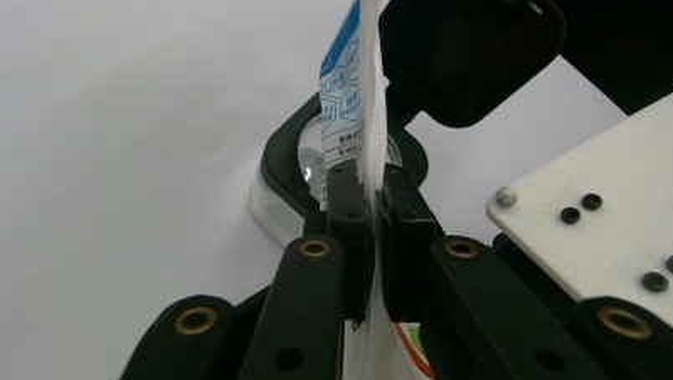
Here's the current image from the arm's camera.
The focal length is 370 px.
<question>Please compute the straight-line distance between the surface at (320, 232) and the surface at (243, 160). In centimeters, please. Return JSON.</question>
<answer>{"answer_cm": 17.8}</answer>
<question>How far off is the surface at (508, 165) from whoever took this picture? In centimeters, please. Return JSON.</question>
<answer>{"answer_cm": 33.2}</answer>
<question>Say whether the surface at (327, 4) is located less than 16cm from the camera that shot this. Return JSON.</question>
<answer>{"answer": false}</answer>
